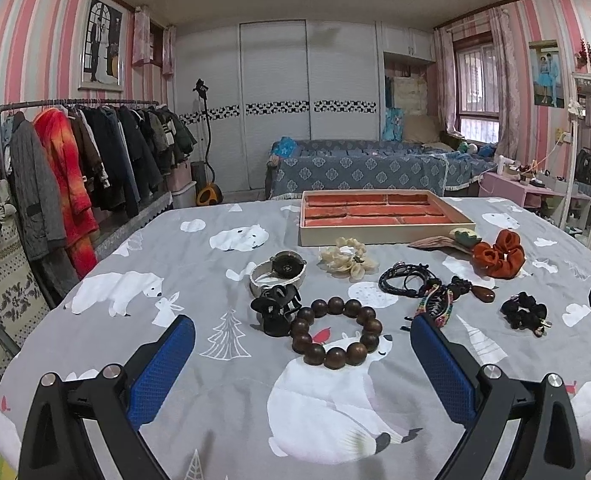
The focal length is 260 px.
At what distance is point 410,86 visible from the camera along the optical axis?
3.253 metres

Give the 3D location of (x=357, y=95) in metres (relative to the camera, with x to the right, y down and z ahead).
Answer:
(0.868, -2.055, 3.265)

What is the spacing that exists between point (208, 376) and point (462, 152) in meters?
3.524

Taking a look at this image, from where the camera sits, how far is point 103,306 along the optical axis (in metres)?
0.295

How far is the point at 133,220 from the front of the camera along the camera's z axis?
70.53 inches

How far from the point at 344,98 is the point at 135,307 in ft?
12.324

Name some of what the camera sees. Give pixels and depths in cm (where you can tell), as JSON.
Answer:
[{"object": "compartmented tray", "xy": [380, 218], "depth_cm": 54.2}, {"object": "polar-bear bedspread", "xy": [225, 398], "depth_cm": 18.8}, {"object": "wooden bead bracelet", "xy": [337, 332]}, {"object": "wristwatch", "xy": [278, 272], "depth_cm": 36.4}]

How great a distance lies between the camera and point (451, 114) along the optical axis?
2914 mm

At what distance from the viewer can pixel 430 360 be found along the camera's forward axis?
0.277 ft

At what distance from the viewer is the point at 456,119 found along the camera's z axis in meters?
2.968

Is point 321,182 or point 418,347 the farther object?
point 321,182

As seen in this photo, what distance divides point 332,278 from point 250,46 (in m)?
3.805

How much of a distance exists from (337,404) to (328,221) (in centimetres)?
39.9

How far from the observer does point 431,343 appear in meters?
0.086

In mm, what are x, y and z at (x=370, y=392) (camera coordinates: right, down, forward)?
(62, 127, 186)

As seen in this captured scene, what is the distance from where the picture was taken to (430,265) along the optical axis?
361mm

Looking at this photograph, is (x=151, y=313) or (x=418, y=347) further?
(x=151, y=313)

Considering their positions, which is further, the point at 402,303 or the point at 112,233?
the point at 112,233
